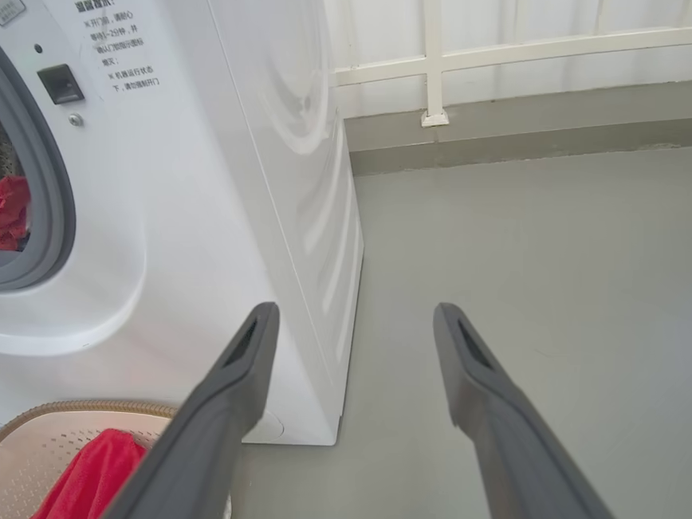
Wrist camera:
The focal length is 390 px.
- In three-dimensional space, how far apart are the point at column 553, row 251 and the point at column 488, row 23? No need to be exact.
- ~694mm
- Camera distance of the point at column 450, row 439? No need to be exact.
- ~502mm
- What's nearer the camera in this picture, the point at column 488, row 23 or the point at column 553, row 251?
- The point at column 553, row 251
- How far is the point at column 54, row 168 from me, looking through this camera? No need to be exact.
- ~297mm
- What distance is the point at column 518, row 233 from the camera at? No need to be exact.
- ~827mm
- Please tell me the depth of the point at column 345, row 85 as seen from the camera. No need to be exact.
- ~1258mm
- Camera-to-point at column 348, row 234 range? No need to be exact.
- ~680mm
